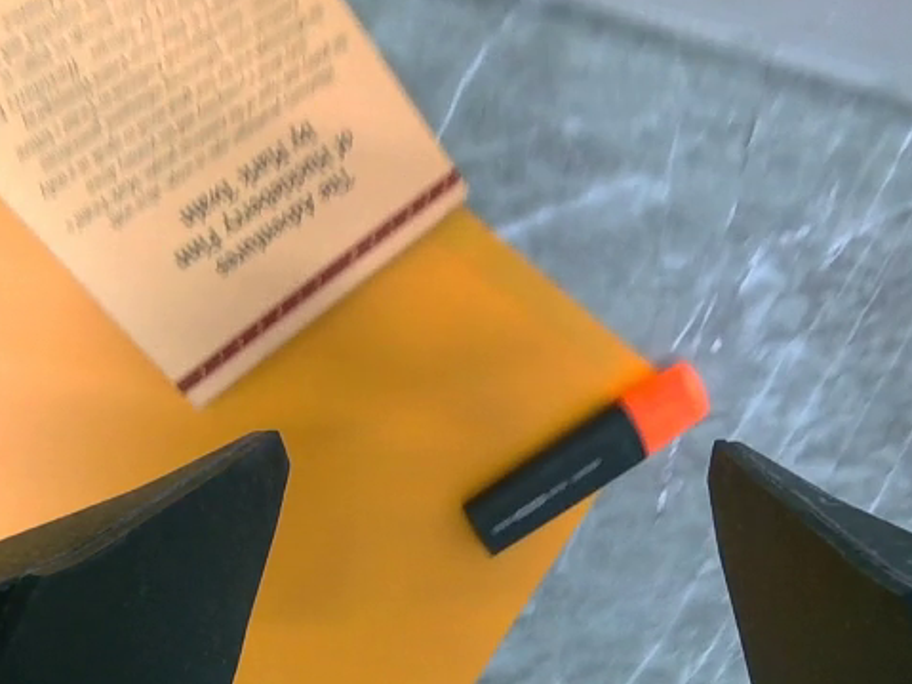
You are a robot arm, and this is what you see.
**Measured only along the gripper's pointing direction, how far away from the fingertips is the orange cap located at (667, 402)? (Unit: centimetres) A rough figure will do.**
~9 centimetres

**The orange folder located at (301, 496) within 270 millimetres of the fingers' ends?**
yep

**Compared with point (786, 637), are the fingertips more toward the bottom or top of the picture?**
top

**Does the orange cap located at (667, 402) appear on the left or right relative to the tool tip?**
right

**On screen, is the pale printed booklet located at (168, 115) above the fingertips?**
yep

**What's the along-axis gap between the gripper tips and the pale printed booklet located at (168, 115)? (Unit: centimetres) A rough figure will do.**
~10 centimetres

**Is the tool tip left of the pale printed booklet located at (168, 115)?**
nope

